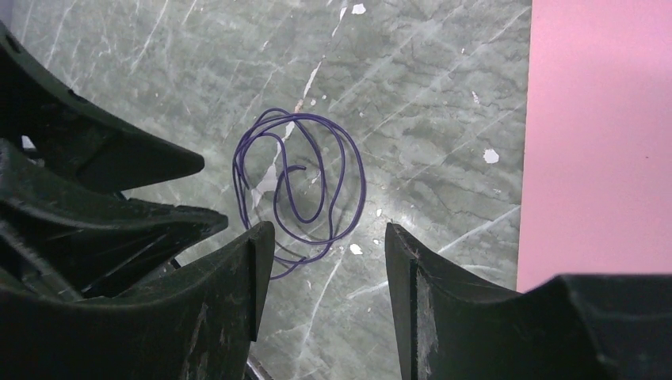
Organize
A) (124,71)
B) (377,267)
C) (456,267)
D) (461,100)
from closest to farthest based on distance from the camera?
(456,267) < (461,100) < (377,267) < (124,71)

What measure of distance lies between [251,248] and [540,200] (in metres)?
0.13

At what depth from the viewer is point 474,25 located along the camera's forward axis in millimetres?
167

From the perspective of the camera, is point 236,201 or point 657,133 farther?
point 236,201

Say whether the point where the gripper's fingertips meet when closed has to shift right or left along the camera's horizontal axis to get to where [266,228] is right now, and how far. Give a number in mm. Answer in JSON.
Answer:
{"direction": "left", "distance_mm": 24}

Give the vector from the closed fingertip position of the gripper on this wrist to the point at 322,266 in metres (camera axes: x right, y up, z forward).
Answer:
(-0.007, -0.033, 0.078)

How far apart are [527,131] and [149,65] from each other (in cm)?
31.4

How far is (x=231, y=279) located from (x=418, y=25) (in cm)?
15.8

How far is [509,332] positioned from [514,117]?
14.0 cm

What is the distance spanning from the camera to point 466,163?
174mm

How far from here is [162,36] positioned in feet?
0.97

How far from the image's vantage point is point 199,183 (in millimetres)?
287

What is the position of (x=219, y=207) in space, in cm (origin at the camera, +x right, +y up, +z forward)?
(-9.9, -1.5, 27.6)

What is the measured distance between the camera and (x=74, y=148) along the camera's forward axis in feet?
0.57

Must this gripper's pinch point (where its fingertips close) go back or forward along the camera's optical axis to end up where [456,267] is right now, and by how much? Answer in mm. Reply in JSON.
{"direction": "back", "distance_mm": 56}

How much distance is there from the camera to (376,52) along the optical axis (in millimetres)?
195

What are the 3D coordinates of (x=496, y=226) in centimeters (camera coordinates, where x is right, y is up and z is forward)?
(7.6, -1.9, 16.9)

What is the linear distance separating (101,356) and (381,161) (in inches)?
6.52

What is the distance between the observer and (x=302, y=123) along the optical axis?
0.741ft

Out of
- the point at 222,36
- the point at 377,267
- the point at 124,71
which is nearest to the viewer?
the point at 377,267

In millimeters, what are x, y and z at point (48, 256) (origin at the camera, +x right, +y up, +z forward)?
(-113, -26, 131)

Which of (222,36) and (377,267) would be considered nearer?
(377,267)

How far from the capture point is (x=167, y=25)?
0.29 metres

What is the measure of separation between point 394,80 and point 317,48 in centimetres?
5.8

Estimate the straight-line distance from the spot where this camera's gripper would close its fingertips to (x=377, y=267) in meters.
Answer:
0.07

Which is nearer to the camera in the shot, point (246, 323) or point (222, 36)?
point (246, 323)

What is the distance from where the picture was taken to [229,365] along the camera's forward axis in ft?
0.30
